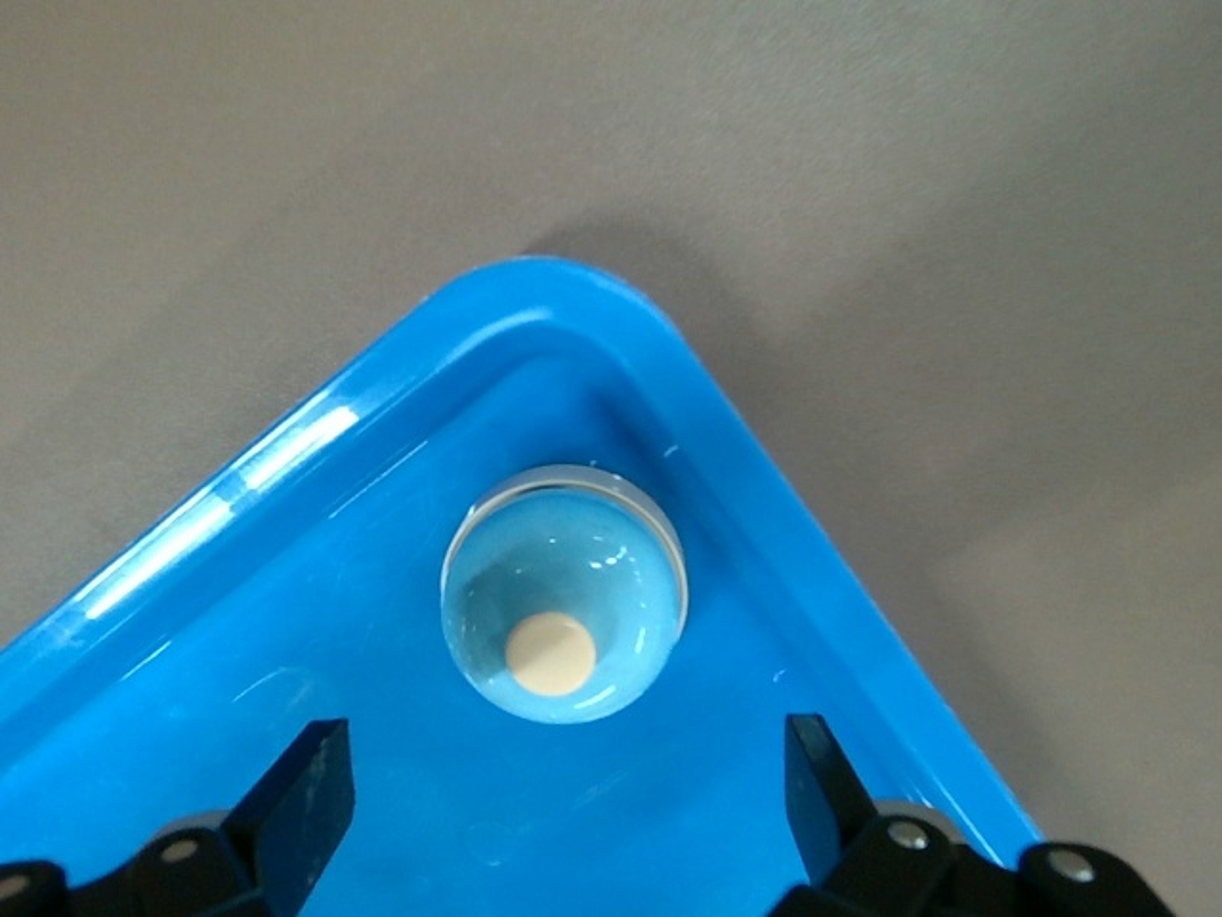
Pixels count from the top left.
- Judging by the image, how wide do you think the light blue bell is? In m, please. Tell me briefly.
- Around 0.058m, I'd say.
